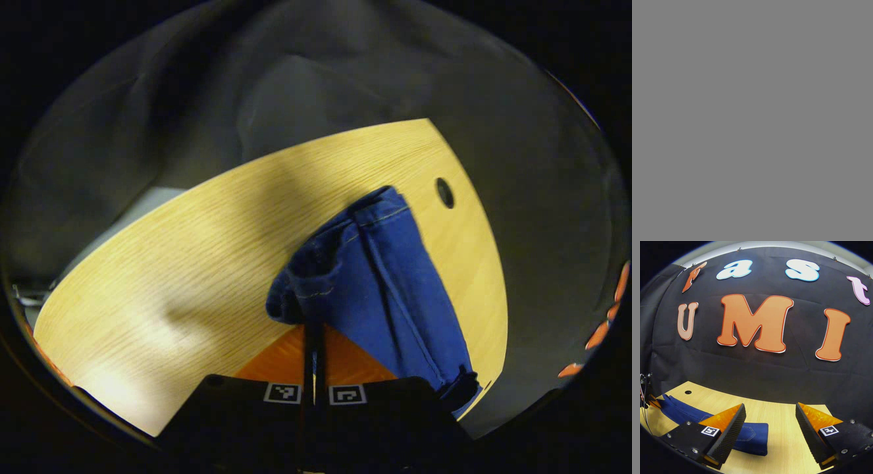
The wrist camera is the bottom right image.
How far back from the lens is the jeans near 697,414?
I'd estimate 0.437 metres.
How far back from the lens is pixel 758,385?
I'd estimate 0.645 metres.
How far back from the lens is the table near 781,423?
I'd estimate 0.478 metres.
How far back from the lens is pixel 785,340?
I'd estimate 0.506 metres.
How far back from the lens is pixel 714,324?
I'd estimate 0.566 metres.
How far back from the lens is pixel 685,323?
I'd estimate 0.616 metres.
